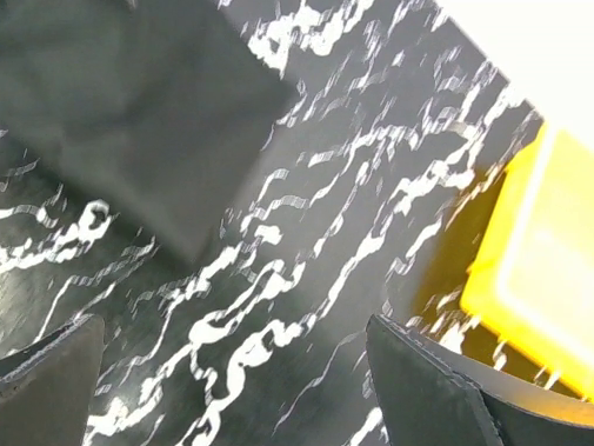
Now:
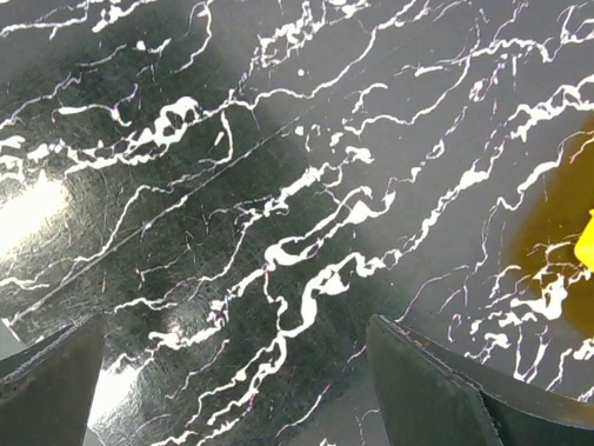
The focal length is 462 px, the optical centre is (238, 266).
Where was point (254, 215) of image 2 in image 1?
[176, 299]
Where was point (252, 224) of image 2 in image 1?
[175, 307]
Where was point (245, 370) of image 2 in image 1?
[180, 445]
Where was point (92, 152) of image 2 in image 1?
[19, 252]
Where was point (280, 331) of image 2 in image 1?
[210, 404]
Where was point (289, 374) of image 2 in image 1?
[223, 445]
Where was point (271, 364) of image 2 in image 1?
[204, 436]
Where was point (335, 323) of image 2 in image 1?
[260, 391]
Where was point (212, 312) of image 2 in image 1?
[144, 393]
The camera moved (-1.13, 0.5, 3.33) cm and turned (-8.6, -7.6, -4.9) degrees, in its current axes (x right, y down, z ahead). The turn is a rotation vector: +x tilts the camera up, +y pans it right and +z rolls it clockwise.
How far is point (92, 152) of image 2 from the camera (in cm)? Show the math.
In image 1: (19, 252)
Lens distortion: small
With the camera's turn undone = (19, 252) rotated by (8.6, 7.6, 4.9) degrees = (92, 169)
Shift in y = 169 - 152 = 17 px
Pixels from centre = 169 - 266 = -97 px
Depth = (focal length × move down - pixels from centre × move ahead) / shift = (462 × 0.5 - (-97) × 3.33) / 17 = (231 - (-323.01)) / 17 = 554.01 / 17 = 32.6 cm
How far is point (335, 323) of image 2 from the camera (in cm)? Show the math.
In image 1: (260, 391)
Lens distortion: small
With the camera's turn undone = (260, 391) rotated by (8.6, 7.6, 4.9) degrees = (313, 324)
Shift in x = 313 - 335 = -22 px
Pixels from centre = 313 - 238 = 75 px
Depth = (focal length × move right - pixels from centre × move ahead) / shift = (462 × (-1.13) - 75 × 3.33) / (-22) = (-522.06 - 249.75) / (-22) = -771.81 / (-22) = 35.1 cm
